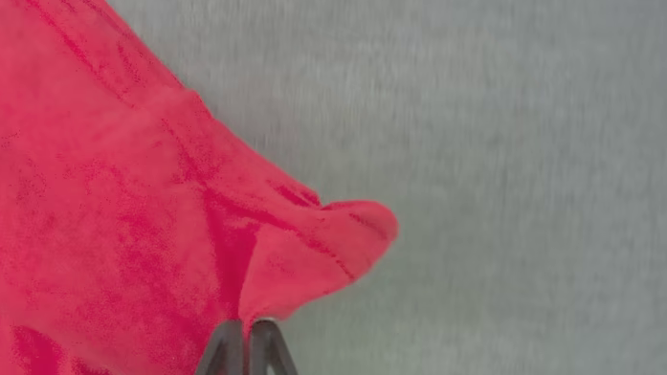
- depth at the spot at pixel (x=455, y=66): 19 cm.
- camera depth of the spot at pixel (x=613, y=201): 20 cm.
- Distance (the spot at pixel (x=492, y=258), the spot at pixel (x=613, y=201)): 5 cm.
